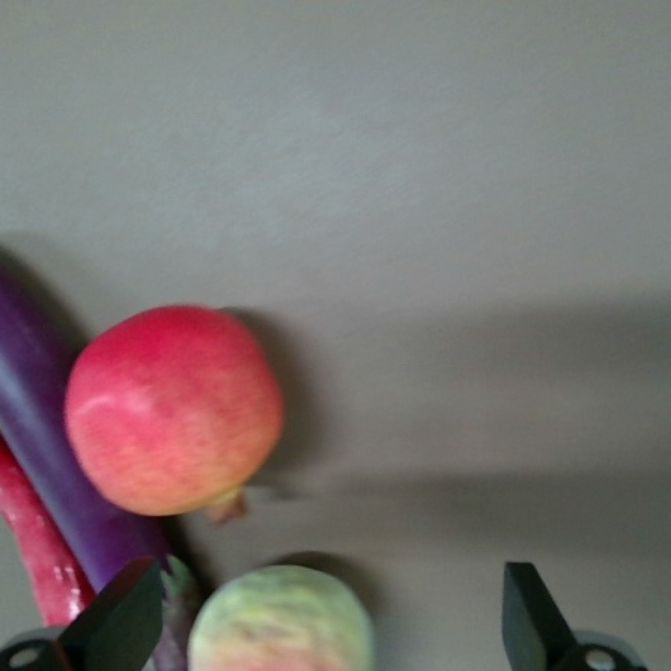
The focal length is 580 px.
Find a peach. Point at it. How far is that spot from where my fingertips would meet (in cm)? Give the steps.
Where the fingertips would meet: pixel (337, 575), depth ≈ 16.4 cm
Peach: pixel (279, 646), depth ≈ 21.7 cm
Ahead = object depth − fingertip depth = 21.7 − 16.4 = 5.3 cm
Right of the fingertips ≈ -2.5 cm
Down from the fingertips ≈ 4.6 cm
Total distance = √(ahead² + right² + down²) = √(5.3² + (-2.5)² + 4.6²) = 7.4 cm
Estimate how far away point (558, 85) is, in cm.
21.1
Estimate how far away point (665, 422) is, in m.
0.226
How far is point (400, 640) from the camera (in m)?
0.268
